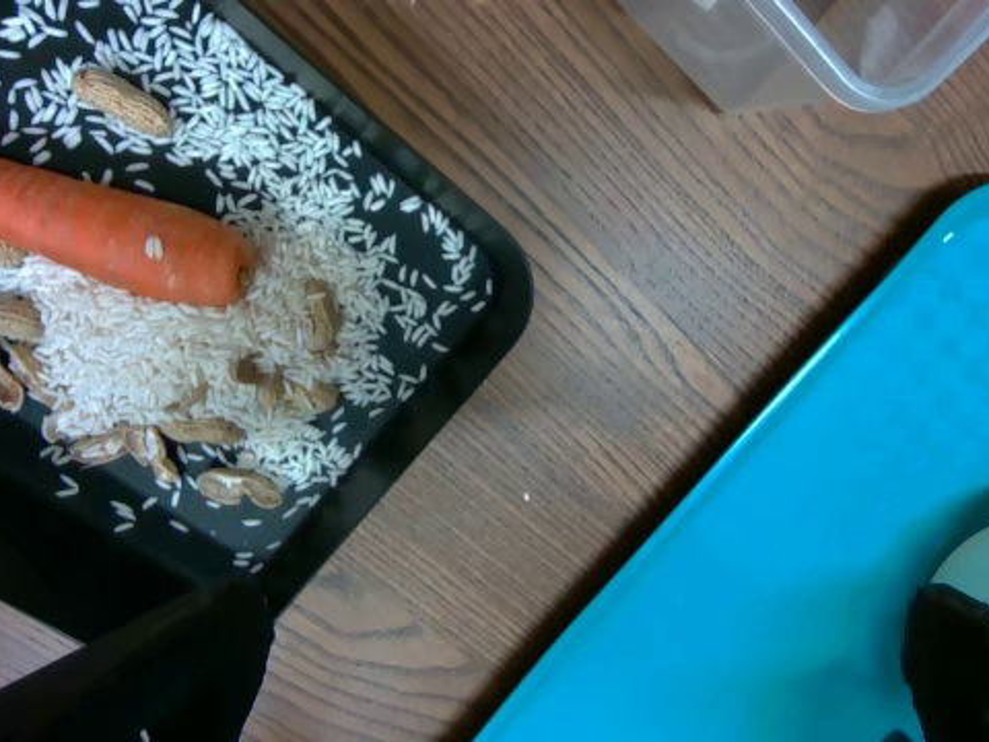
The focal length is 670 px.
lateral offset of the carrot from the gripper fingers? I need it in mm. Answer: left by 144mm
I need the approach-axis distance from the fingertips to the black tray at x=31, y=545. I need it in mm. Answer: 103mm
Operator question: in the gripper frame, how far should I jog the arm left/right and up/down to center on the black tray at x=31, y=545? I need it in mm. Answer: left by 187mm, then down by 78mm
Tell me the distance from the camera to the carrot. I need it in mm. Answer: 196mm
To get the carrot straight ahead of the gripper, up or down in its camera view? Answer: up
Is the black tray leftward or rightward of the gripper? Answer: left
